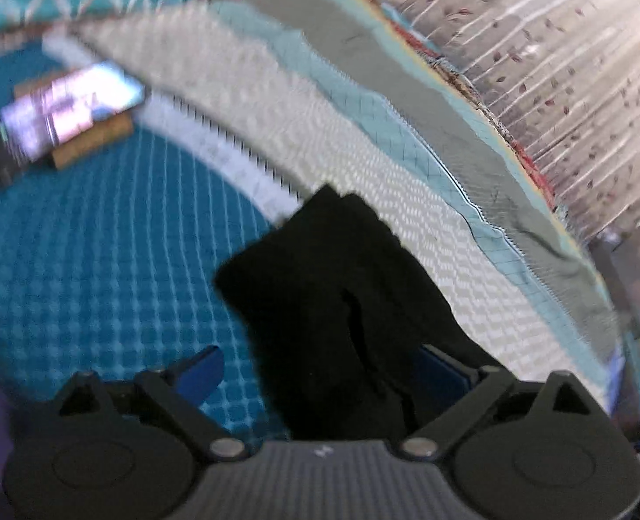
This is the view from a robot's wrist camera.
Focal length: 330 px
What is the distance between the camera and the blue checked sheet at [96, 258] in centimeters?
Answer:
15.3 cm
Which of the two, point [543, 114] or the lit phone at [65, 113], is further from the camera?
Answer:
point [543, 114]
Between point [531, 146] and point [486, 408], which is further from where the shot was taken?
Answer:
point [531, 146]
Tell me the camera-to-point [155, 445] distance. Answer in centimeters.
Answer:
5.4 cm
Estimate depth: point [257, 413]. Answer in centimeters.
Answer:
16.7 cm
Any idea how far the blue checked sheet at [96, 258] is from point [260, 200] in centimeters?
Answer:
14.1 cm
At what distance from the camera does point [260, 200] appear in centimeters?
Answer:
26.1 cm
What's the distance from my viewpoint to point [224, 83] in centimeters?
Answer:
34.0 cm
